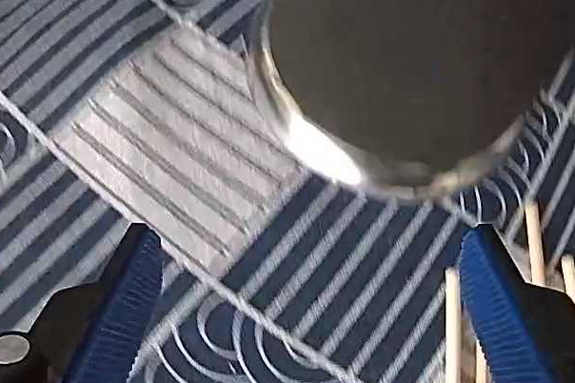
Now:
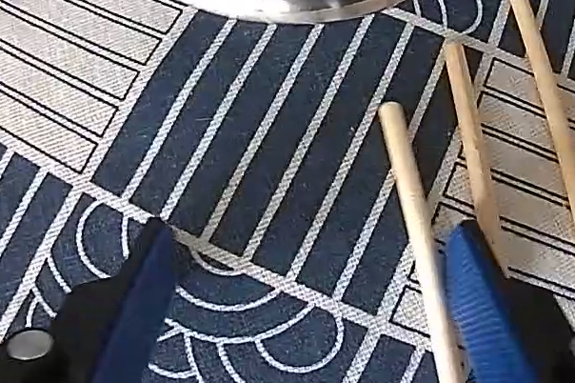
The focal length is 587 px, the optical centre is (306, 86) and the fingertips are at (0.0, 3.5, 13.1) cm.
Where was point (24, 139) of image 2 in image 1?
[164, 235]
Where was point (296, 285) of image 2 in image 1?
[354, 379]
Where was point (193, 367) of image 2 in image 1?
out of view
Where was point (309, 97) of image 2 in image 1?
[382, 251]
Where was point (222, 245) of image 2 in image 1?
[308, 344]
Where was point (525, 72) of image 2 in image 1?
[526, 261]
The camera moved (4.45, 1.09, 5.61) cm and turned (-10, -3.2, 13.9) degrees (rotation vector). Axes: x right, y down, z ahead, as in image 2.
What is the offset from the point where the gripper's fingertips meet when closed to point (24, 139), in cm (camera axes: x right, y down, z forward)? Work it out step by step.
Match in image 1: (164, 235)
Lens distortion: too large to triangulate
Depth ~ 13.5 cm
Right of the camera ~ -7.1 cm
Down from the camera ~ 1.3 cm
From the fingertips = (right, down, depth) - fingertips = (-7.1, 1.3, 13.5) - (0.0, 3.5, 13.1) = (-7.1, -2.2, 0.4) cm
Between the fingers? no
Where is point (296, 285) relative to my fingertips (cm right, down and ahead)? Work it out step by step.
Match in image 1: (354, 379)
Lens distortion: too large to triangulate
Depth ~ 12.2 cm
Right of the camera ~ -0.2 cm
Down from the camera ~ 4.3 cm
From the fingertips = (right, down, depth) - fingertips = (-0.2, 4.3, 12.2) - (0.0, 3.5, 13.1) = (-0.2, 0.8, -0.9) cm
Between the fingers? yes
